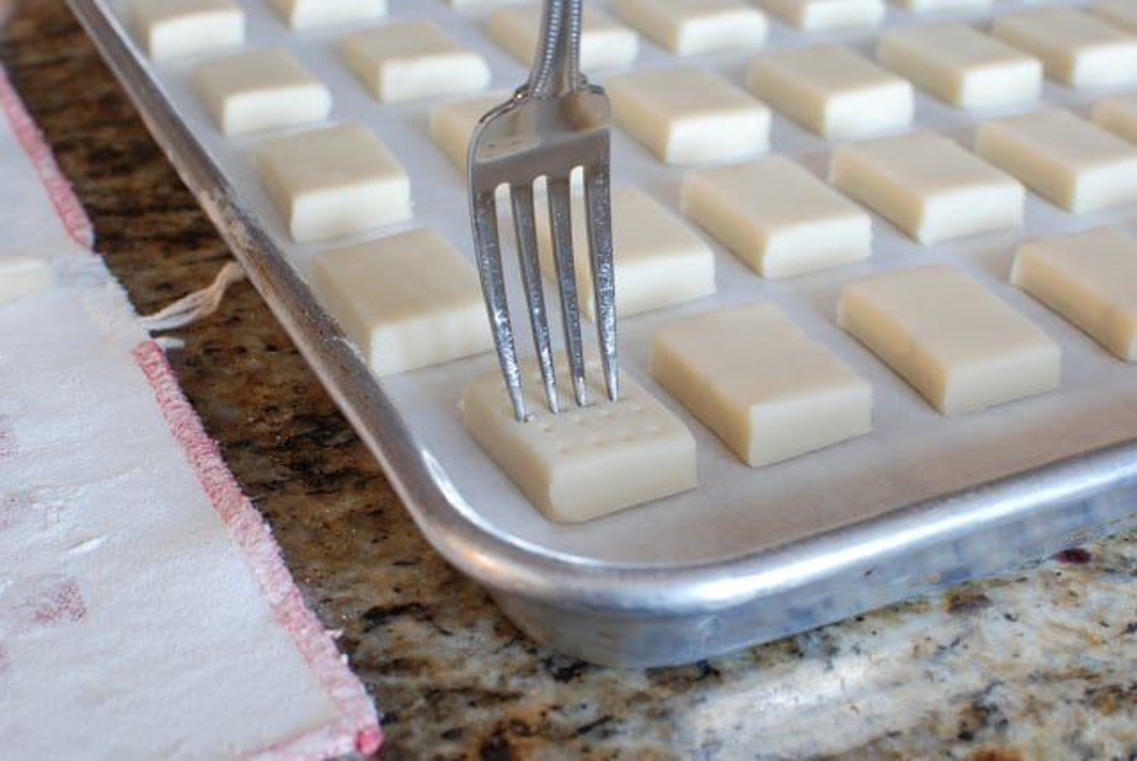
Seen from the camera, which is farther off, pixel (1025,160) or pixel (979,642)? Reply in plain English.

Farther: pixel (1025,160)

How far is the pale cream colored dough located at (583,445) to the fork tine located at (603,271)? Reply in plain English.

Somewhere around 0.033 meters.

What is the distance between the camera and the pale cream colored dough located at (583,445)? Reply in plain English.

Somewhere near 0.430 meters.

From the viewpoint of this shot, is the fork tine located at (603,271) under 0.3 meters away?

nope

